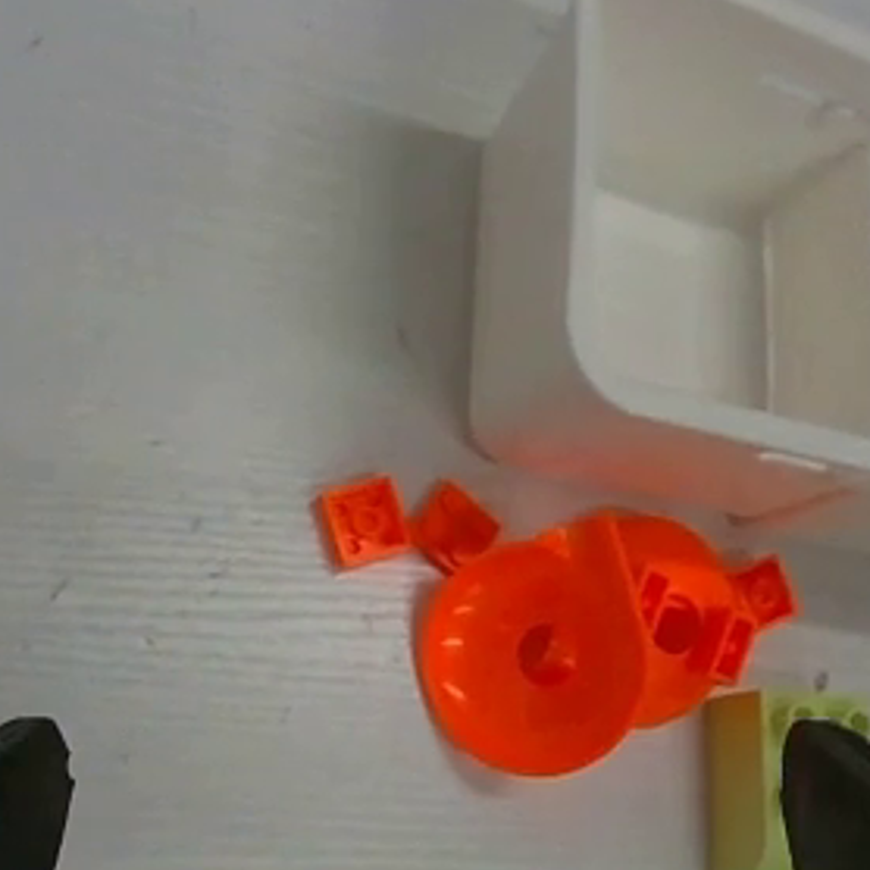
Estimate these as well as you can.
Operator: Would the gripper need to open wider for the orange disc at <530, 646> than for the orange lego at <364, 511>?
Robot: yes
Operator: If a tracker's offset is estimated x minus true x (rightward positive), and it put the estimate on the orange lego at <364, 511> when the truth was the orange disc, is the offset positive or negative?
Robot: negative
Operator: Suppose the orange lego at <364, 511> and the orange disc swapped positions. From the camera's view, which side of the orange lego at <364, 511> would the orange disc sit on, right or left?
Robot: left
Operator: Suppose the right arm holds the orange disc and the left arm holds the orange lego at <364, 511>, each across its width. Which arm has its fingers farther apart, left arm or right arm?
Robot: right arm
